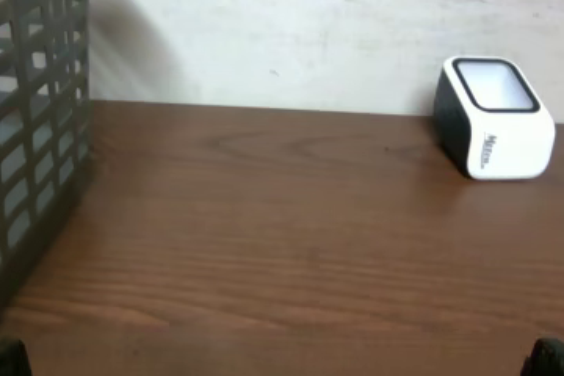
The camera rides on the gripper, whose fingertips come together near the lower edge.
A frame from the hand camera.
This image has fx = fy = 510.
Compared with the jaws, is the scanner on the left or the right? Format: JSON
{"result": "right"}
How far is the scanner beyond where the jaws currently end, along the gripper axis? Give it in cm. Round it. Format: JSON
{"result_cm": 38}
